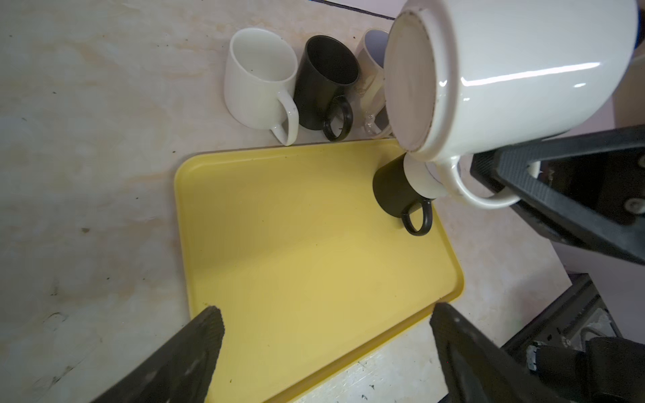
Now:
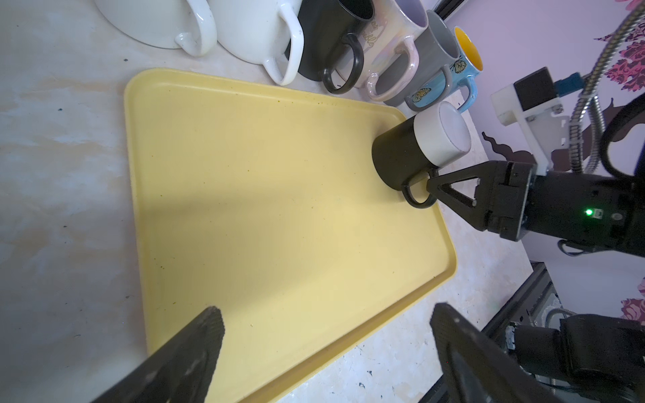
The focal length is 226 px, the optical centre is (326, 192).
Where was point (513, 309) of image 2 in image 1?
[541, 327]
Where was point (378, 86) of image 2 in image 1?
[377, 123]
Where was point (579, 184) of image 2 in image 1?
moved
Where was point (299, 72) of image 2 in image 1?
[302, 129]
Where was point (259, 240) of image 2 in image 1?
[273, 277]
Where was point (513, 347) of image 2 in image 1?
[534, 367]
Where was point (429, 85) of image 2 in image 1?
hidden
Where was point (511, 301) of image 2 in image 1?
[539, 318]
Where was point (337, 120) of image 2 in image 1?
[339, 162]
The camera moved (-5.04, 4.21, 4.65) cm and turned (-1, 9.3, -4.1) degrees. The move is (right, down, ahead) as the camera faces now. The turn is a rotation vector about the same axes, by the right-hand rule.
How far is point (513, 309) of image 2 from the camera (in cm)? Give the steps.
Same point in image 1: (541, 327)
Lens distortion: small, but non-square pixels can throw off triangulation
Depth by eye ≈ 42.4 cm
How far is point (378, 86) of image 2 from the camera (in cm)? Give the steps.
Same point in image 1: (377, 123)
Lens distortion: small, but non-square pixels can throw off triangulation
Depth by eye ≈ 36.2 cm
